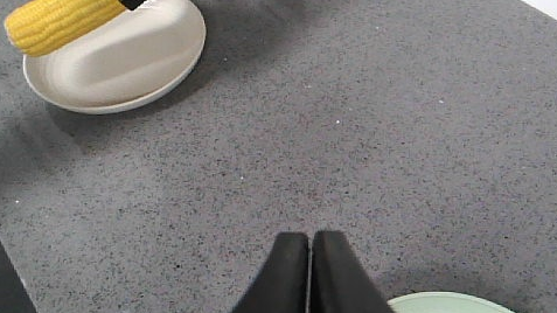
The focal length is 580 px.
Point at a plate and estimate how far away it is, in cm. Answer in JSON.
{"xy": [133, 60], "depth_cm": 62.0}
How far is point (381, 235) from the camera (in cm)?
48.2
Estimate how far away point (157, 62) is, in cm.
61.5
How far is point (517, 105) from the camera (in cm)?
56.6
